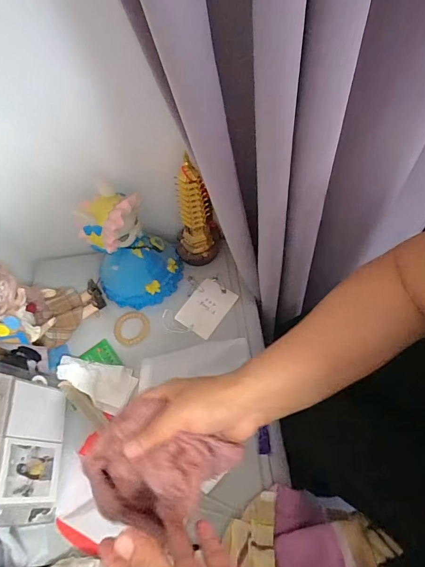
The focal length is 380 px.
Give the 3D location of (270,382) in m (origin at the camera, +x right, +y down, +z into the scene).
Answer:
(0.052, 0.087, 0.346)

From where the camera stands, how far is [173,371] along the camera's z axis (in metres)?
0.573

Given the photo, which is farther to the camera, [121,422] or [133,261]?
[133,261]

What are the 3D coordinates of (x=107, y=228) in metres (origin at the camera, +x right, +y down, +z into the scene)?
(-0.144, -0.077, 0.510)

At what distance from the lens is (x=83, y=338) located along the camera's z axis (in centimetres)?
62.7

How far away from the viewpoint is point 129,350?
0.607 m

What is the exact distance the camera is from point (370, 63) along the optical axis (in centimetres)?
31.4

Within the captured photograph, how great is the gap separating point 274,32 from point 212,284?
408 millimetres

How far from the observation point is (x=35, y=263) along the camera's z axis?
0.684 meters

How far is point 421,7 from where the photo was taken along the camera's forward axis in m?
0.272

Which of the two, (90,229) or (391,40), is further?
(90,229)

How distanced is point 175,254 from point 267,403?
38.4 centimetres

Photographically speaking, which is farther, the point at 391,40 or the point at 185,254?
the point at 185,254

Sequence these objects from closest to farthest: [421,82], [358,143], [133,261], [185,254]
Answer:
[421,82]
[358,143]
[133,261]
[185,254]

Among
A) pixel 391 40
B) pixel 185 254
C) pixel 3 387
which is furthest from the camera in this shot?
pixel 185 254

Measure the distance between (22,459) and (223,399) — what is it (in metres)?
0.283

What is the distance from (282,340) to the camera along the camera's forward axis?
1.226 feet

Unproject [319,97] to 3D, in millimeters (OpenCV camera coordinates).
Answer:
(109, -190, 366)

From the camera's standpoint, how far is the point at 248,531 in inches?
18.57

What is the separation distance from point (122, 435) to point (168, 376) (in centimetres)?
22.4

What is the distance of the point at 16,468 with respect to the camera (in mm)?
457

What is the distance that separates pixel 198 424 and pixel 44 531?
1.010 feet

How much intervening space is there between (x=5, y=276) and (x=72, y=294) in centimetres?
15.0
